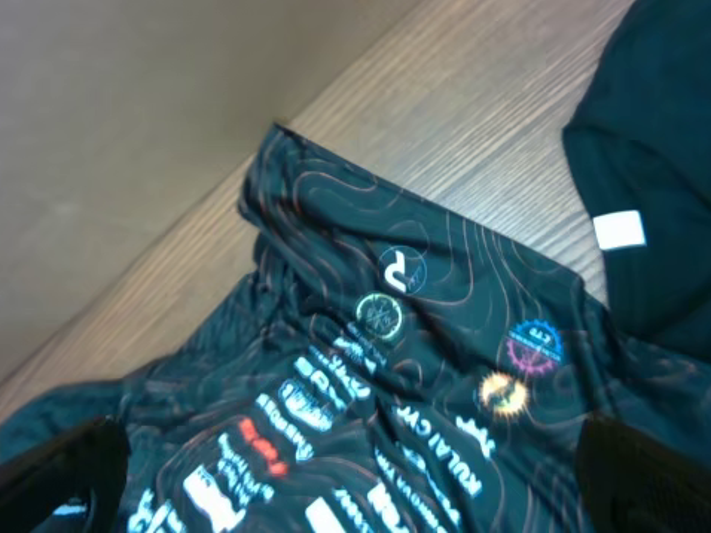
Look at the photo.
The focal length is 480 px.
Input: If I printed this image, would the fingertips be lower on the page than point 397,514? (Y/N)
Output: N.
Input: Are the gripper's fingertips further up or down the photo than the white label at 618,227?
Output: Down.
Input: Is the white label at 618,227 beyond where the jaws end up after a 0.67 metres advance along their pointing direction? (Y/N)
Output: N.
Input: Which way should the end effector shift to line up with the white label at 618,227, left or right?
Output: Right.
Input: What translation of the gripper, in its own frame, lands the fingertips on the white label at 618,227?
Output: Right 0.209 metres, then down 0.060 metres, then forward 0.287 metres.
